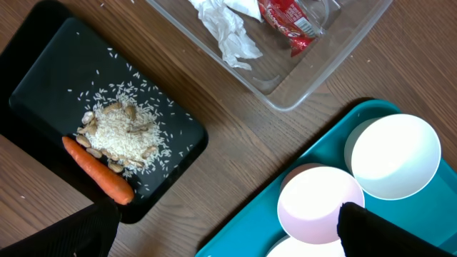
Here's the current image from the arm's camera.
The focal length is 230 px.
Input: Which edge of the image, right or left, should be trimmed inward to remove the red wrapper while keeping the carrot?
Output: right
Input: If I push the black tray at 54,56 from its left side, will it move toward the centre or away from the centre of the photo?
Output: toward the centre
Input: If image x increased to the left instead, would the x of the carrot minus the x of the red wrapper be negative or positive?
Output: positive
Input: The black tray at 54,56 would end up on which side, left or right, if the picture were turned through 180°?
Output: right
